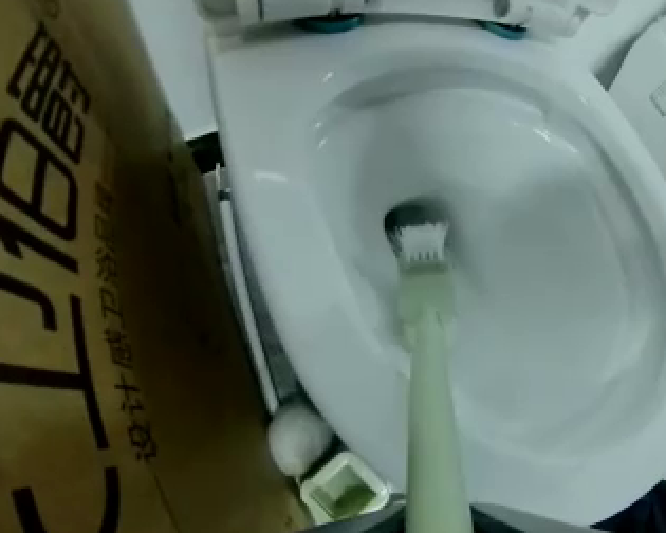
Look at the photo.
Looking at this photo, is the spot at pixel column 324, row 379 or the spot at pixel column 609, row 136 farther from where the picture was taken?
The spot at pixel column 609, row 136.

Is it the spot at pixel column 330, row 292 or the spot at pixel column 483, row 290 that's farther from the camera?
The spot at pixel column 483, row 290.

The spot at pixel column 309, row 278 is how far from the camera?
6.1 inches.

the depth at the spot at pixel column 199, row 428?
9.2 inches.

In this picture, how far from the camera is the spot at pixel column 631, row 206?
8.7 inches.

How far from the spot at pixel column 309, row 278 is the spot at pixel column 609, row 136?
11.8 inches.

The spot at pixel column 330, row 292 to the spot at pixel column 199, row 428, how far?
6.9 inches.

